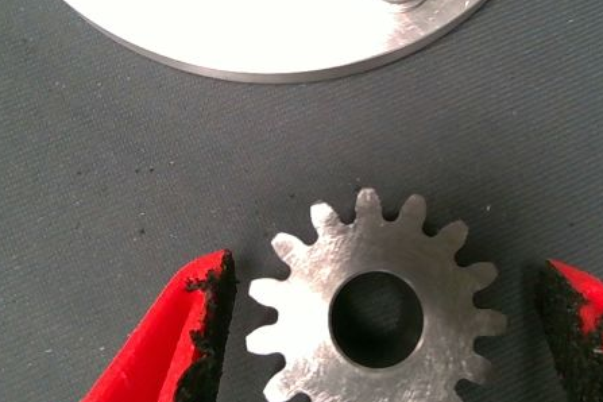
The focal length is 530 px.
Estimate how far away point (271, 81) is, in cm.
11.3
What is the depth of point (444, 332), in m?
0.081
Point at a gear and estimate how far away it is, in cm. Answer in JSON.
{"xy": [393, 397], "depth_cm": 7.9}
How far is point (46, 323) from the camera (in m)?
0.102
